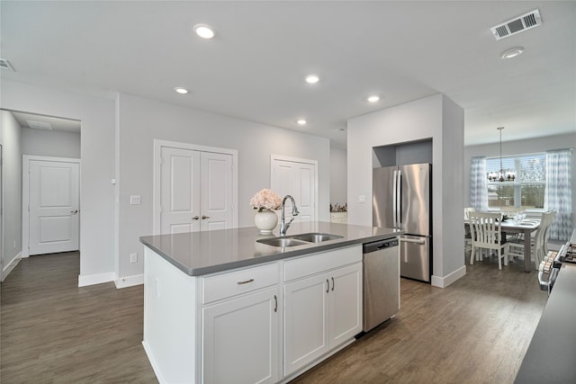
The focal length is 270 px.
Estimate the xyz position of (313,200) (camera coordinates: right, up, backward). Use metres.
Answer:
(0.60, -0.21, -6.19)

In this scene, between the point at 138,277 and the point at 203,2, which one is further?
the point at 138,277

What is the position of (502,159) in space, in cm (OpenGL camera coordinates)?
(585, 88, -723)

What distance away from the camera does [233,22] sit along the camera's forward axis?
7.13ft

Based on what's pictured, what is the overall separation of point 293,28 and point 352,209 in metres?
3.26

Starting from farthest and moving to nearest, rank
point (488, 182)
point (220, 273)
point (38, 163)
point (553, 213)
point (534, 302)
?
point (488, 182), point (38, 163), point (553, 213), point (534, 302), point (220, 273)

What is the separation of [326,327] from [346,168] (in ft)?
22.3

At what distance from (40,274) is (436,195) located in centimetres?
623

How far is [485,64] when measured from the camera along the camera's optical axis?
2.88 metres

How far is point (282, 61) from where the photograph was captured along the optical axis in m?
2.83

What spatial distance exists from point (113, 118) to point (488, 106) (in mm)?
5876

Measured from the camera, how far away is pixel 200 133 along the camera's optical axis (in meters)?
4.47

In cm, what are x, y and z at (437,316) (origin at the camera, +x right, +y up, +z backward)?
(158, -131, -279)

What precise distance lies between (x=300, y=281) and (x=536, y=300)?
327 cm

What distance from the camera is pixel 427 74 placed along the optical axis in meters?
3.11

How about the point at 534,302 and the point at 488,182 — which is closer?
the point at 534,302

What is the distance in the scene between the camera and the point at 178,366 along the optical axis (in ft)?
4.96

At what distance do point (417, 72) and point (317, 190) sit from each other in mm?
3553

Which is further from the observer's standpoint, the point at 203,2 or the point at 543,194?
the point at 543,194

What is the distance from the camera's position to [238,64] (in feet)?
9.46

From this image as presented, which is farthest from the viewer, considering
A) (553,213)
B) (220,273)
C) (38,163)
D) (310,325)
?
(38,163)

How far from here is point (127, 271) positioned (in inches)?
147

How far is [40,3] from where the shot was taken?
1976 mm
